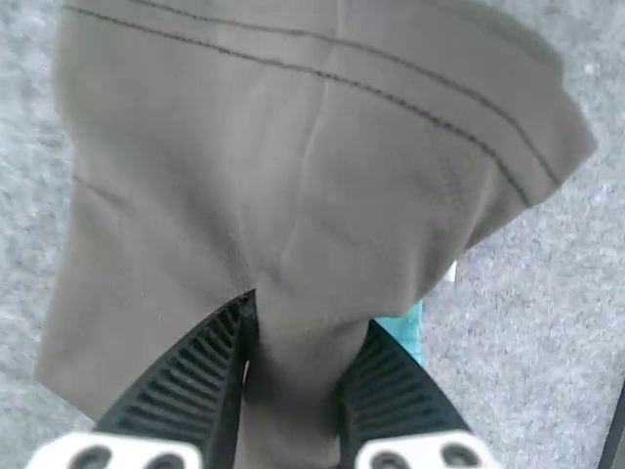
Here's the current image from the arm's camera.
What is the direct line distance between the teal shirt at pixel (402, 327) and the spot at pixel (495, 391)? In metres, please.
Roughly 0.09 m in a straight line.
What is the direct line distance between the spot at pixel (435, 455) and the spot at pixel (529, 337)? In metres, please.
Roughly 0.21 m in a straight line.
What is the direct line distance between the spot at pixel (362, 428) and the spot at pixel (46, 385)? In metres, please.
Roughly 0.20 m in a straight line.
What is the direct line distance between the spot at pixel (422, 436) and the spot at pixel (250, 346)? In metres, please.
Roughly 0.05 m in a straight line.
